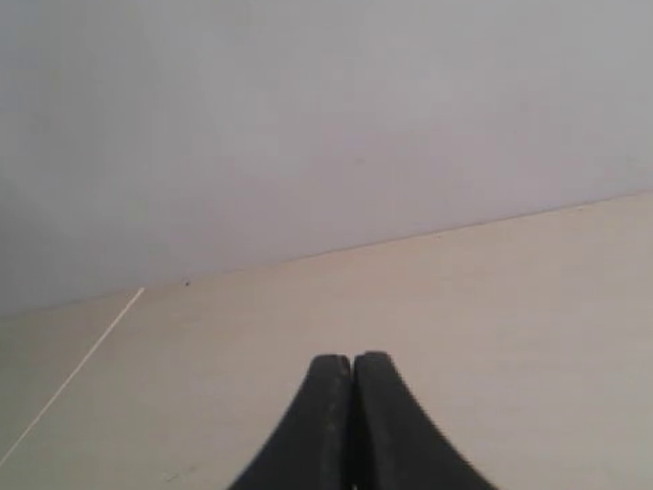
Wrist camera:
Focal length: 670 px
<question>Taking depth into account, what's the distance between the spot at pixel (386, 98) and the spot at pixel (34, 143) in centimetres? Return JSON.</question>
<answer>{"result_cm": 50.7}</answer>
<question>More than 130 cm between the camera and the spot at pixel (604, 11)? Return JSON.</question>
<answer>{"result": false}</answer>
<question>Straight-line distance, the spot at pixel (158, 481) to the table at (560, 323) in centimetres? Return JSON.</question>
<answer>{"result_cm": 43.6}</answer>
